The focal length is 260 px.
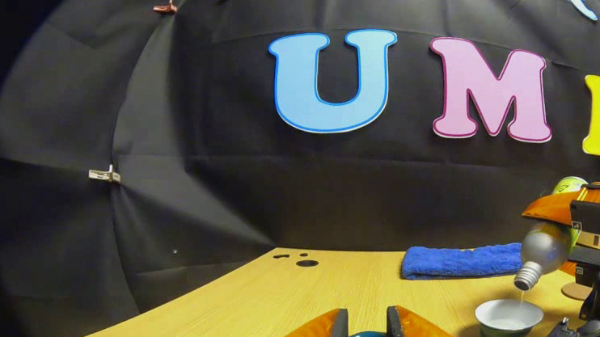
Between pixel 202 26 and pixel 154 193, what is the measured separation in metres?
0.588

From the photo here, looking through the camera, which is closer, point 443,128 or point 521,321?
point 521,321

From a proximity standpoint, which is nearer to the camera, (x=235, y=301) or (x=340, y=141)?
(x=235, y=301)

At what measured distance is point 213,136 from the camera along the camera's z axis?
70.1cm

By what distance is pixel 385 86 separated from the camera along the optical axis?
0.599 m

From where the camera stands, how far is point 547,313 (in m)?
0.176

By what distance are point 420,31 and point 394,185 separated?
0.496 m

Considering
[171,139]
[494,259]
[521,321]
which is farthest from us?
[171,139]

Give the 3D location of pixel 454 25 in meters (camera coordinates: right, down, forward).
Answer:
(0.393, -0.486, 0.546)

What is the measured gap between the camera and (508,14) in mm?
495

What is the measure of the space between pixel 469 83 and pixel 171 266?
97.6 centimetres

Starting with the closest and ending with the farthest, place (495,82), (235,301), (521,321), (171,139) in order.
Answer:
1. (521,321)
2. (235,301)
3. (495,82)
4. (171,139)

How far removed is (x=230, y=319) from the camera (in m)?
0.307

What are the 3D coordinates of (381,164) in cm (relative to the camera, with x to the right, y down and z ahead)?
(20.0, -1.3, 63.0)

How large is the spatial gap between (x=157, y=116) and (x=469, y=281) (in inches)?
34.95

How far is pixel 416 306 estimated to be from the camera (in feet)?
1.051

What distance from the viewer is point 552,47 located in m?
0.451

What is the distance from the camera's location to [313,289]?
43.6 centimetres

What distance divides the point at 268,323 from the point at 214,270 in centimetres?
44.2

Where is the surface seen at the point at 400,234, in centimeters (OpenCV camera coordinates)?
(26.4, 20.2, 64.3)

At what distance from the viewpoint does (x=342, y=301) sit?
0.375m

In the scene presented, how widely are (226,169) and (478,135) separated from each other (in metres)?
0.677

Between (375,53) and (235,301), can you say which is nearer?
(235,301)
